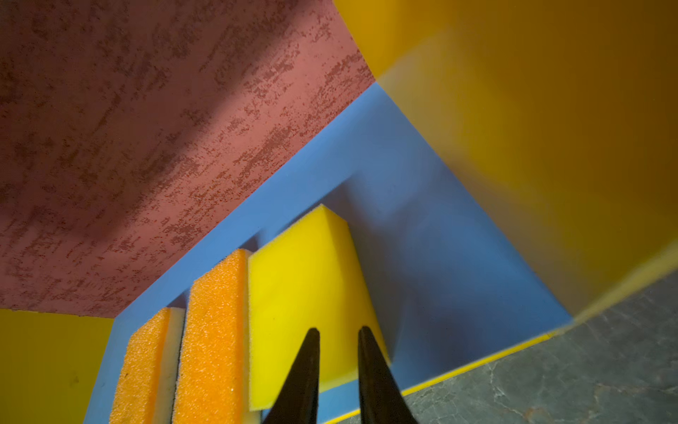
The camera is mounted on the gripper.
Measured from the fingertips, the orange sponge located at x=212, y=330 is 130 millimetres away.
The distance from the camera to the yellow sponge located at x=293, y=312 is 129 millimetres.
The arm's lateral step to align the jaws with the yellow sponge located at x=293, y=312 is 21 millimetres to the left.
